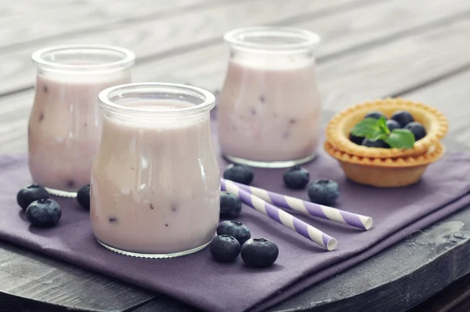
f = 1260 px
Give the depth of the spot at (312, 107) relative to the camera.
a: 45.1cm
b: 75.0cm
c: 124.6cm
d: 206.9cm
b

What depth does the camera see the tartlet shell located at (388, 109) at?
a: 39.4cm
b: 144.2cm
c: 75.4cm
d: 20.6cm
c

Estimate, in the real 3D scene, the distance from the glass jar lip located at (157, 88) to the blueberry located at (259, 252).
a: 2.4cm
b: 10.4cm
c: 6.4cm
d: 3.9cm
b

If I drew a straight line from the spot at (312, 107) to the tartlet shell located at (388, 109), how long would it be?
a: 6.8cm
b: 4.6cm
b

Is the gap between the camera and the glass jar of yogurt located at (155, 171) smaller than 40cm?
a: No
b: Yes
a

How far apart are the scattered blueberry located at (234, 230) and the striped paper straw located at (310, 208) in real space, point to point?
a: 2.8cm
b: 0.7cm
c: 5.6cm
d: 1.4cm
c

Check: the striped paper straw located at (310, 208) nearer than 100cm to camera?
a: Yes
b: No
a

